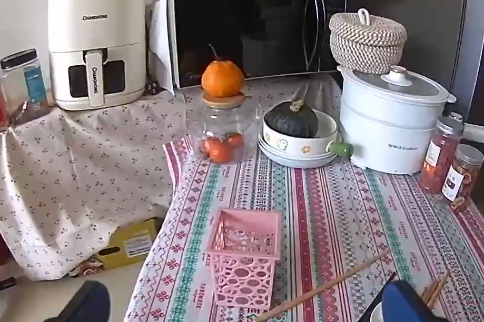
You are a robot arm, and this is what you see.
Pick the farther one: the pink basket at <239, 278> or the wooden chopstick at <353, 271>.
The wooden chopstick is farther.
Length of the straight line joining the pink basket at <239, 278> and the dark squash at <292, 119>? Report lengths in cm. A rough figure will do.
Just about 36 cm.
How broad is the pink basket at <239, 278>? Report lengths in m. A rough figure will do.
Just about 0.07 m.
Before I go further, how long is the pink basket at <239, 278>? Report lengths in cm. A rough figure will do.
Somewhere around 12 cm.
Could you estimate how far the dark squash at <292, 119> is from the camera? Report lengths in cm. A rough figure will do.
60 cm from the camera.
